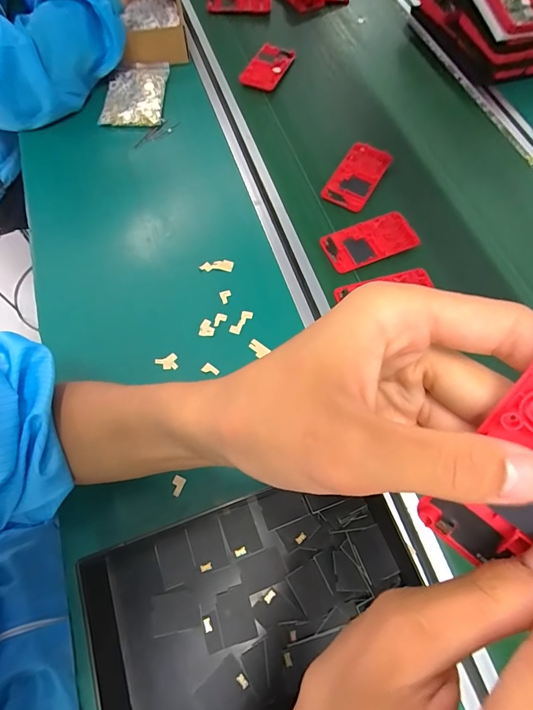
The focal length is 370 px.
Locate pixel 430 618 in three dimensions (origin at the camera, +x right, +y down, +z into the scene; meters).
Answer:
(0.055, 0.088, 0.121)

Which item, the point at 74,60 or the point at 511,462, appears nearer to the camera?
the point at 511,462

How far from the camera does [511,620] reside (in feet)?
0.368

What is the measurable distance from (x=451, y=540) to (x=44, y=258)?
1171 millimetres

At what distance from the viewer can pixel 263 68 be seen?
65.5 centimetres

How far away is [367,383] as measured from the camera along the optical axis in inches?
5.28

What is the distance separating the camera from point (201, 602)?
0.315m

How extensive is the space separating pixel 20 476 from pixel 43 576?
188mm

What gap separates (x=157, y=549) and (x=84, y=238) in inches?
37.14

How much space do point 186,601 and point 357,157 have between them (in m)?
0.607

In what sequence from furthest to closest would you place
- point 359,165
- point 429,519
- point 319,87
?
1. point 319,87
2. point 359,165
3. point 429,519

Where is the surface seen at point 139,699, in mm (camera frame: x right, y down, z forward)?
(-103, 279, 290)

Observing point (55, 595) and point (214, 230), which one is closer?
point (55, 595)

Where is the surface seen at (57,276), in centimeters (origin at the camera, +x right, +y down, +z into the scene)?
(-62.2, -23.1, 110.1)

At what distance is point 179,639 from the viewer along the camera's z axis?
304 millimetres

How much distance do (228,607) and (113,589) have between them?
10.4 centimetres

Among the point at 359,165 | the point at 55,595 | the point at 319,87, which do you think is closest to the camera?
the point at 55,595

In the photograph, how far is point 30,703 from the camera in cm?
31.3

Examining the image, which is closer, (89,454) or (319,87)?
(89,454)

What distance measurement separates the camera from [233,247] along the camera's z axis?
113.5cm

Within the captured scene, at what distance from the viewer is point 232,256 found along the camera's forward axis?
115.0 centimetres

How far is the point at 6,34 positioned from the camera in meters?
0.512

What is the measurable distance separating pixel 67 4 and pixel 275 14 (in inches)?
16.40
